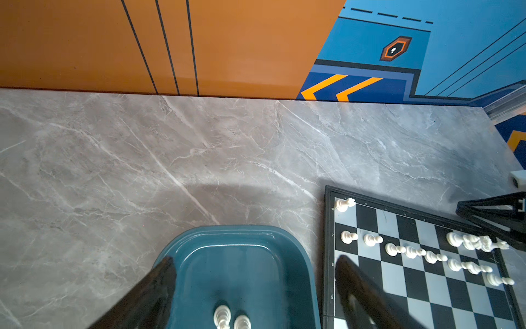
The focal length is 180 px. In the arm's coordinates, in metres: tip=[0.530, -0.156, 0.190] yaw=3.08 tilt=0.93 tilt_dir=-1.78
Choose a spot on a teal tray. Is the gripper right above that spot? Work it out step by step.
Teal tray: pixel (243, 266)
Spot straight below the gripper: (228, 261)
Offset right in the image ~ 0.020 m
Offset up in the image ~ -0.006 m
Image right, in the arm's axes = (cos(yaw), sin(yaw)) = (cos(3.08), sin(3.08)) = (-0.998, 0.062)
Image up, in the arm's axes = (-sin(yaw), cos(yaw)) = (-0.062, -0.998)
Move = offset right * image right + offset up * image up = 0.020 * (-0.998, 0.062) + (-0.006) * (-0.062, -0.998) = (-0.020, 0.007) m
Goal = tip + move = (0.530, -0.156) + (-0.020, 0.007) = (0.510, -0.149) m
Length of the move = sqrt((-0.020)**2 + 0.007**2) = 0.021 m
Lined up (within 0.02 m)? 0.021 >= 0.02, so no
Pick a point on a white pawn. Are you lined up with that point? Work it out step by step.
White pawn: pixel (342, 204)
Spot straight below the gripper: (228, 261)
Offset right in the image ~ 0.169 m
Offset up in the image ~ 0.072 m
Image right, in the arm's axes = (cos(yaw), sin(yaw)) = (cos(3.08), sin(3.08)) = (-0.998, 0.062)
Image up, in the arm's axes = (-sin(yaw), cos(yaw)) = (-0.062, -0.998)
Move = offset right * image right + offset up * image up = 0.169 * (-0.998, 0.062) + 0.072 * (-0.062, -0.998) = (-0.173, -0.061) m
Goal = tip + move = (0.530, -0.156) + (-0.173, -0.061) = (0.357, -0.217) m
Length of the move = sqrt((-0.173)**2 + (-0.061)**2) = 0.183 m
Lined up (within 0.02 m)? 0.183 >= 0.02, so no
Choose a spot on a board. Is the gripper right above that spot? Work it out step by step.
Board: pixel (452, 299)
Spot straight below the gripper: (228, 261)
Offset right in the image ~ 0.318 m
Offset up in the image ~ -0.049 m
Image right, in the arm's axes = (cos(yaw), sin(yaw)) = (cos(3.08), sin(3.08)) = (-0.998, 0.062)
Image up, in the arm's axes = (-sin(yaw), cos(yaw)) = (-0.062, -0.998)
Move = offset right * image right + offset up * image up = 0.318 * (-0.998, 0.062) + (-0.049) * (-0.062, -0.998) = (-0.314, 0.069) m
Goal = tip + move = (0.530, -0.156) + (-0.314, 0.069) = (0.216, -0.087) m
Length of the move = sqrt((-0.314)**2 + 0.069**2) = 0.321 m
Lined up (within 0.02 m)? 0.321 >= 0.02, so no
